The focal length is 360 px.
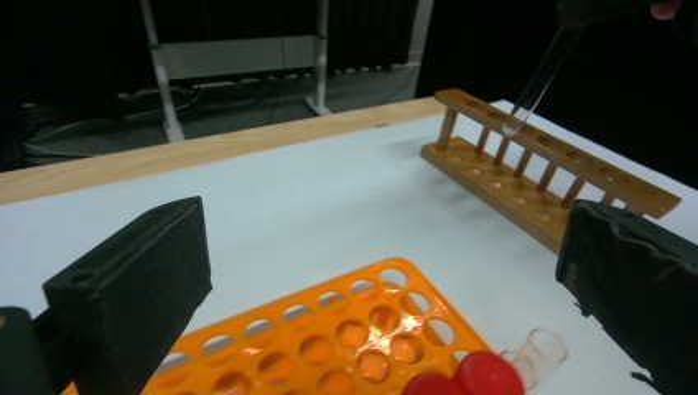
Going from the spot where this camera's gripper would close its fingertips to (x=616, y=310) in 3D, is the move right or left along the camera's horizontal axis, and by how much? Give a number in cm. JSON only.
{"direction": "right", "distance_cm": 4.4}

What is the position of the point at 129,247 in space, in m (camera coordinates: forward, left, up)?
(0.063, 0.039, -0.009)

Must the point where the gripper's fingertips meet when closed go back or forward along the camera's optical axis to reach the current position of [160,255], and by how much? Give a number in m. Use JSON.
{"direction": "back", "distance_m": 0.045}

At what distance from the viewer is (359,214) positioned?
357mm

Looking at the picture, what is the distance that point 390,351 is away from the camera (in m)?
0.19

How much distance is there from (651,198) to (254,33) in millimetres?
1974

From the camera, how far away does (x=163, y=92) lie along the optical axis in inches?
60.49

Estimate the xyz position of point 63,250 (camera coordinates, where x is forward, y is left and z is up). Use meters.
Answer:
(0.288, 0.232, -0.043)

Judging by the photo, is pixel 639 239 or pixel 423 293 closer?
pixel 639 239

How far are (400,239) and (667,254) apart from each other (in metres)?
0.28

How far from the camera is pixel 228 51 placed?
5.295 feet

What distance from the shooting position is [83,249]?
0.29 m

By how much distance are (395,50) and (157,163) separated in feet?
8.15

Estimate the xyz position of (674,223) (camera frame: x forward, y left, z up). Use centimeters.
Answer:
(39.3, -36.0, -2.7)

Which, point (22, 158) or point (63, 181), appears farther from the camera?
point (22, 158)

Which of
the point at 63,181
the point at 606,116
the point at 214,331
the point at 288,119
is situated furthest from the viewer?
the point at 288,119

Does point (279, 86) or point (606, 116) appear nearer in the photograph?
point (606, 116)

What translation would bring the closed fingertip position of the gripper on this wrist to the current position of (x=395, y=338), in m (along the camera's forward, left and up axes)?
(0.088, -0.017, -0.071)

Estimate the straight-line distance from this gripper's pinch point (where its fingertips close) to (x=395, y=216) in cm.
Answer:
25.0

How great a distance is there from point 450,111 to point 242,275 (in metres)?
0.29

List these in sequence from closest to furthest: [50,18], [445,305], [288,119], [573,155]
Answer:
[445,305], [573,155], [50,18], [288,119]

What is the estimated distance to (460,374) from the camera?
0.367 feet

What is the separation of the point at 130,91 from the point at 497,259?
2132 millimetres

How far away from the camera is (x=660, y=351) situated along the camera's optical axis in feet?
0.20

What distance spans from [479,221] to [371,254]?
0.418ft

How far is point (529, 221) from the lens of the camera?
0.35m

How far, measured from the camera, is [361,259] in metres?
0.31
